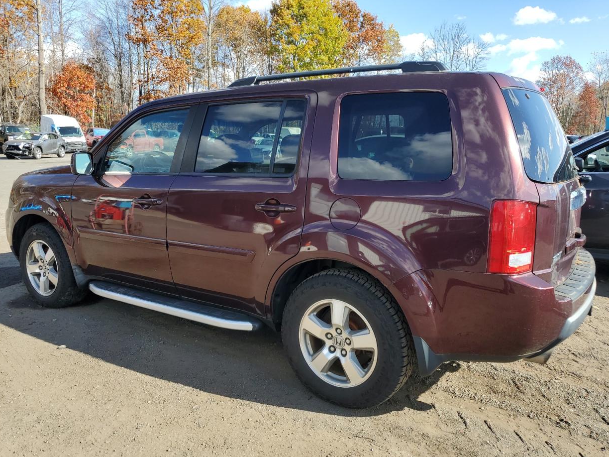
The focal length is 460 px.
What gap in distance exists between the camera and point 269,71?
44511 millimetres

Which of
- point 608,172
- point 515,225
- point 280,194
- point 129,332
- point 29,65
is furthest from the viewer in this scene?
point 29,65

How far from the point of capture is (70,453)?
7.67 feet

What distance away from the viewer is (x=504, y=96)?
7.75 ft

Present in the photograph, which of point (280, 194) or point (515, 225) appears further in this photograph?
point (280, 194)

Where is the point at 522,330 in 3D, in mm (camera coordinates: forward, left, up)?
(2250, -1071, -502)

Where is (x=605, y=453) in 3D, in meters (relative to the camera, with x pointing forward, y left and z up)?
(2.31, -1.52, -1.13)

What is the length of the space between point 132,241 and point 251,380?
4.67 ft

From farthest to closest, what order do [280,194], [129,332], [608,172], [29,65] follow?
1. [29,65]
2. [608,172]
3. [129,332]
4. [280,194]

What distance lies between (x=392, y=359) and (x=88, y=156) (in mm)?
3062

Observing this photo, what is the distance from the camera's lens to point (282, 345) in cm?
359

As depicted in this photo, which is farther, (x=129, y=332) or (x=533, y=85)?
(x=129, y=332)

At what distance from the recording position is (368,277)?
2.58m

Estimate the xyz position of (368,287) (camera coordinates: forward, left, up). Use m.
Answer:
(2.52, -0.35, -0.33)

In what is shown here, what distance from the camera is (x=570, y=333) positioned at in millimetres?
2389

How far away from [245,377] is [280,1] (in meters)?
41.3

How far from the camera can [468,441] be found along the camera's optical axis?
2.41 meters

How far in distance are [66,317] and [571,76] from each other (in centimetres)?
6155

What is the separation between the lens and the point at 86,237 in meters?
3.87

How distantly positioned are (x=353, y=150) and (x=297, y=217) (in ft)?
1.69

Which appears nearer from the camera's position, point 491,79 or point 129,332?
point 491,79

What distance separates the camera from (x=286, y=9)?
125 ft

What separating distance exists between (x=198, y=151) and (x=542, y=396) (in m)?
2.80
